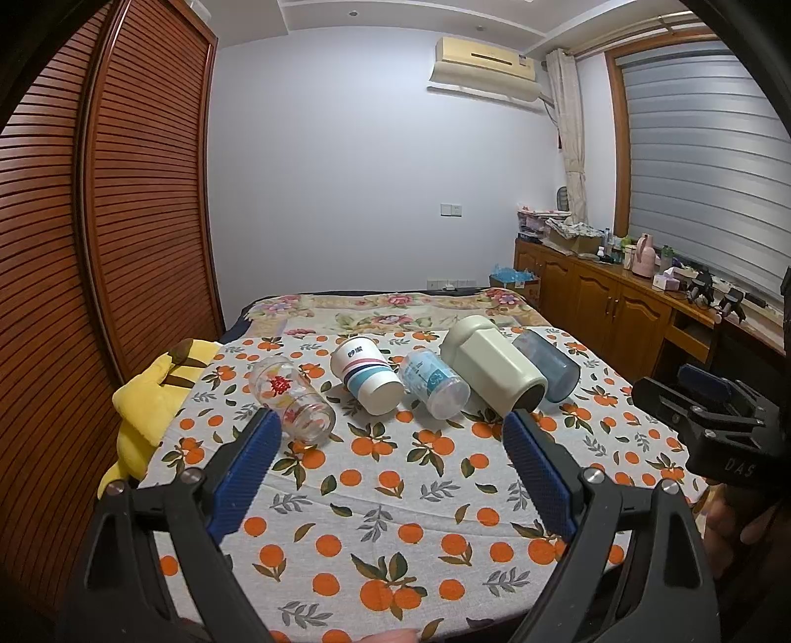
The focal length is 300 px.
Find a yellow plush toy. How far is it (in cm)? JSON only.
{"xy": [149, 400], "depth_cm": 42.5}
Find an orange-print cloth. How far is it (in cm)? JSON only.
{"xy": [408, 521], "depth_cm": 22.3}
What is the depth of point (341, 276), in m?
2.306
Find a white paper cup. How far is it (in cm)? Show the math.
Location: (358, 362)
Edge pixels: (341, 344), (396, 406)
Apparent size = sqrt((396 - 341)^2 + (406 - 344)^2) = 83 px
Real size ≈ 10.3 cm
Depth = focal length * real size / apparent size = 300 * 10.3 / 83 = 37.2 cm
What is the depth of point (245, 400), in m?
0.361
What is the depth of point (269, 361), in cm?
33.8
